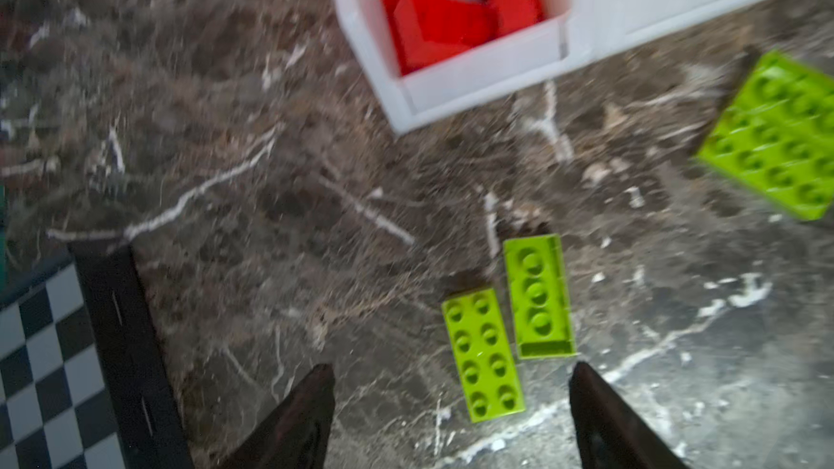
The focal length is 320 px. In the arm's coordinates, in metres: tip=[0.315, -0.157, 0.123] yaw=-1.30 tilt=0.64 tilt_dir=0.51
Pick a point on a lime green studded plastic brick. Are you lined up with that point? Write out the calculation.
Lime green studded plastic brick: pixel (481, 348)
Spot straight below the gripper: (474, 317)
Gap right in the image ~ 0.004 m
Gap up in the image ~ -0.017 m
Image right, in the arm's axes = (cos(yaw), sin(yaw)) = (cos(-1.30), sin(-1.30)) = (0.267, -0.964)
Image up, in the arm's axes = (-sin(yaw), cos(yaw)) = (0.964, 0.267)
Move = gap right * image right + gap up * image up = 0.004 * (0.267, -0.964) + (-0.017) * (0.964, 0.267) = (-0.015, -0.008) m
New position = tip + move = (0.315, -0.157) + (-0.015, -0.008) = (0.300, -0.165) m
Distance to move = sqrt((-0.015)**2 + (-0.008)**2) = 0.017 m
Lined up (within 0.02 m)? 0.017 < 0.02, so yes
